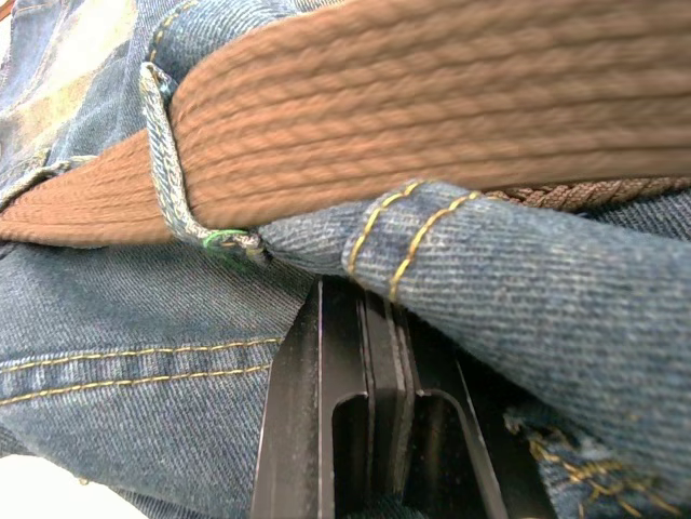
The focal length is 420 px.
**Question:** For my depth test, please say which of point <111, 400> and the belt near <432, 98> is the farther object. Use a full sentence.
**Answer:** Between point <111, 400> and the belt near <432, 98>, the greater distance from the camera belongs to point <111, 400>.

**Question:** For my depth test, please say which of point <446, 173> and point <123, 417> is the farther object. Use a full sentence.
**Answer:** Between point <446, 173> and point <123, 417>, the greater distance from the camera belongs to point <123, 417>.

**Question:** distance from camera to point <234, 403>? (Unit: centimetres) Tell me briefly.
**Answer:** Point <234, 403> lies at roughly 8.1 cm from the camera.

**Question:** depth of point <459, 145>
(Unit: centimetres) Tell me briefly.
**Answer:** The photo places point <459, 145> at a depth of 6.2 cm.

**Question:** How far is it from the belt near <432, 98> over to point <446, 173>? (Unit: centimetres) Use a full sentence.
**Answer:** A string stretched from the belt near <432, 98> to point <446, 173> would measure 1.1 cm.

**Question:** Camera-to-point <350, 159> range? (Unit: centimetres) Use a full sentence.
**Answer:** From the viewpoint of this photo, point <350, 159> is 6.5 cm away.

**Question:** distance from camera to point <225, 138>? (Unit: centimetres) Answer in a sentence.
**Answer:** The distance between the camera and point <225, 138> comes out to 7.2 cm.

